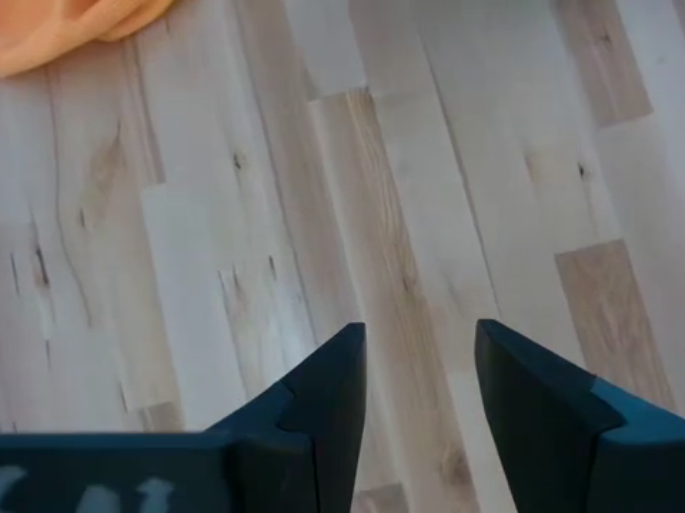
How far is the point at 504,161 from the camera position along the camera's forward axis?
0.30m

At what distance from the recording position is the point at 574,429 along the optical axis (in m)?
0.06

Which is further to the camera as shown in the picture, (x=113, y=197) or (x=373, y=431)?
(x=113, y=197)

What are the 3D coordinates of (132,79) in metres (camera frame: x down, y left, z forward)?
(-0.129, 0.152, 0.347)

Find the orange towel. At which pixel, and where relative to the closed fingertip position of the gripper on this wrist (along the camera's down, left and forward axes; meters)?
[37,33], offset (-0.172, 0.224, 0.220)

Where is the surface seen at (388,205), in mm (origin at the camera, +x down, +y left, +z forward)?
(-34, -32, 309)

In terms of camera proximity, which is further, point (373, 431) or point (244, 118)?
point (244, 118)

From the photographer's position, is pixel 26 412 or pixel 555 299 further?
pixel 26 412

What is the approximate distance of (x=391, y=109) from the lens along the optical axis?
317 mm

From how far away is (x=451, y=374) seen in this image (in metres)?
0.29

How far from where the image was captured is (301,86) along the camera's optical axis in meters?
0.33

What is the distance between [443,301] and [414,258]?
0.110ft

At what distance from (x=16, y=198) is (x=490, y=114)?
34.2 centimetres

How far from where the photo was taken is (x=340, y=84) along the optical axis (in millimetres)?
324

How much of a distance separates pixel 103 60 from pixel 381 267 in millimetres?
256

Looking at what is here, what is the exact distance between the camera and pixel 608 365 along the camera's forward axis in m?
0.28

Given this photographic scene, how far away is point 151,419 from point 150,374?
0.099 ft

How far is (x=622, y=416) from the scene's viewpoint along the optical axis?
0.193 ft
